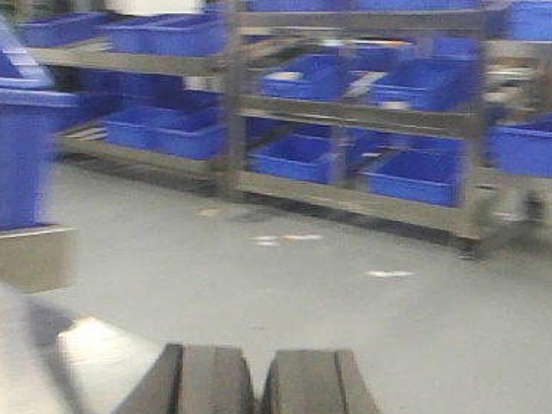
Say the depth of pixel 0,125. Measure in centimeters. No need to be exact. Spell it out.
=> sixty-seven centimetres
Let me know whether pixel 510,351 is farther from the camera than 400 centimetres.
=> no
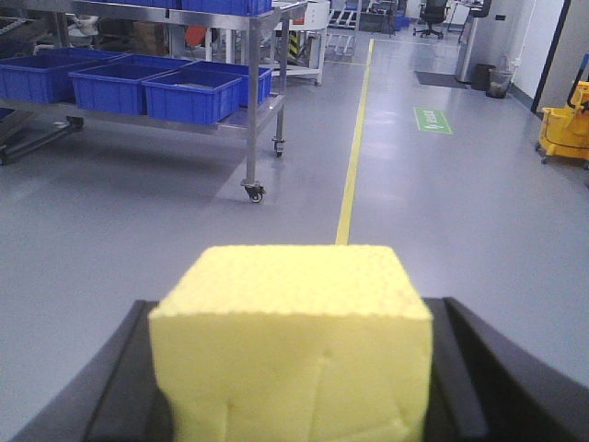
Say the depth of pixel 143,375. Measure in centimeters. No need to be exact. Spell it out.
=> eight centimetres
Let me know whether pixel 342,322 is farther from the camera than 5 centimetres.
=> yes
